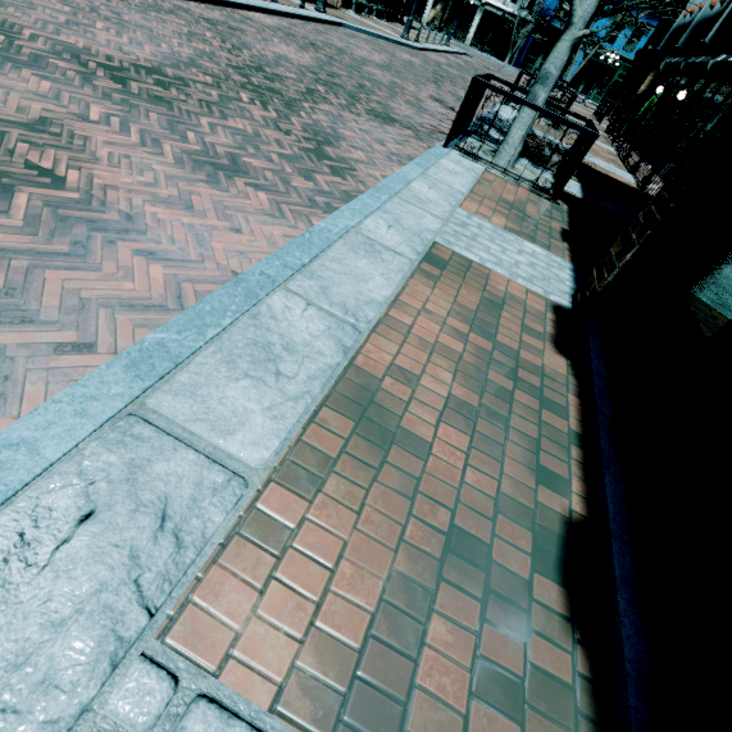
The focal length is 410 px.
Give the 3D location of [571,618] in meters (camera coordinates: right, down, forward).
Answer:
(0.86, 1.06, 1.75)

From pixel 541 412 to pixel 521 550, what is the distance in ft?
3.46

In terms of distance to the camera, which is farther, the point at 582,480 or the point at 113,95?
the point at 113,95

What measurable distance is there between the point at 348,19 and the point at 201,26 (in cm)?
1393

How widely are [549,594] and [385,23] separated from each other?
103 ft

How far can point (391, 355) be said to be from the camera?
2567mm

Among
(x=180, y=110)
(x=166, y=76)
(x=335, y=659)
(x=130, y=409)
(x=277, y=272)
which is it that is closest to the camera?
(x=335, y=659)

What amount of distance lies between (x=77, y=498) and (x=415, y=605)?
128 centimetres

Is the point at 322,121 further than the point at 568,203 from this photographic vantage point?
No

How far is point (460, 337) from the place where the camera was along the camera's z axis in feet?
9.82

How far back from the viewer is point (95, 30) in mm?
5688

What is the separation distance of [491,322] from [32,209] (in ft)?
10.8

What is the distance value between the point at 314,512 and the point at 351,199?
3.68 metres

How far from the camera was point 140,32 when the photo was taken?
6352 mm

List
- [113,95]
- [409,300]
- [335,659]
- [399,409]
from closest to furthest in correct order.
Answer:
1. [335,659]
2. [399,409]
3. [409,300]
4. [113,95]

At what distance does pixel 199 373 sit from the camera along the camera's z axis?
1.94 m

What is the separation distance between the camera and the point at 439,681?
1399 millimetres

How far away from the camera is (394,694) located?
134 centimetres

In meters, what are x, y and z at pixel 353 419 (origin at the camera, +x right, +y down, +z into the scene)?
(-0.07, 0.28, 2.10)

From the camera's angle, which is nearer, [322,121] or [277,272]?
[277,272]

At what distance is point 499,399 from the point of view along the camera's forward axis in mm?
2631

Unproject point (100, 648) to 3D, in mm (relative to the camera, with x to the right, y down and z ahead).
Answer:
(-759, 805, 1136)

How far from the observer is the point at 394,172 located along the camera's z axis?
5.60m
